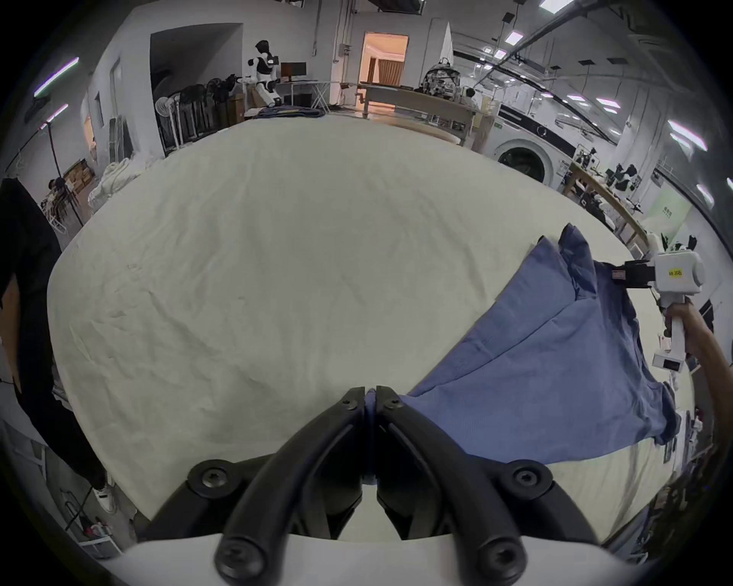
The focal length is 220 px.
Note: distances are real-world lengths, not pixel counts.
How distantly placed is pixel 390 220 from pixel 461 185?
0.823 ft

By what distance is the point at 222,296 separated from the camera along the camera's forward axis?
178 millimetres

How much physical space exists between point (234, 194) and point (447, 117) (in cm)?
149.7

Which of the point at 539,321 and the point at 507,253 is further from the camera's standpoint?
the point at 507,253

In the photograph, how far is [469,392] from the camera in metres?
0.153

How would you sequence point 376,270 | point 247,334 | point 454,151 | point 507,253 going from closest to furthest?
point 247,334, point 376,270, point 507,253, point 454,151

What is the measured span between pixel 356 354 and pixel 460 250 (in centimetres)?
19.2

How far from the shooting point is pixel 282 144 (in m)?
0.410

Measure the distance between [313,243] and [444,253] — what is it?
0.509ft

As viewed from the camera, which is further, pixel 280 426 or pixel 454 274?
pixel 454 274

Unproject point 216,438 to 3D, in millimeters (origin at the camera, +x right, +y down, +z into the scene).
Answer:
(-113, 109, 114)

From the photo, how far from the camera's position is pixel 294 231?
237 millimetres

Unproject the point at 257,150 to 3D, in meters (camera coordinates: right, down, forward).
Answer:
(-0.247, -0.324, 0.380)

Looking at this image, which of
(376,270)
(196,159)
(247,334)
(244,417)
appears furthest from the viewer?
(196,159)

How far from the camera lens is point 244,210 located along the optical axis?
25.0cm

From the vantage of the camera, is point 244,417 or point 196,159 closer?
point 244,417

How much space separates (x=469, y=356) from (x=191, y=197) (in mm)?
452

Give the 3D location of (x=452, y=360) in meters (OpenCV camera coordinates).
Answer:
(0.074, 0.058, 0.174)

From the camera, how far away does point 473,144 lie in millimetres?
1147

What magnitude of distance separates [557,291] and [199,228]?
0.493 meters

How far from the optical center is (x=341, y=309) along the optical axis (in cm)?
19.0

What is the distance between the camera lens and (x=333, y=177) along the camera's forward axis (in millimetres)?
322

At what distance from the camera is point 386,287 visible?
0.211 meters
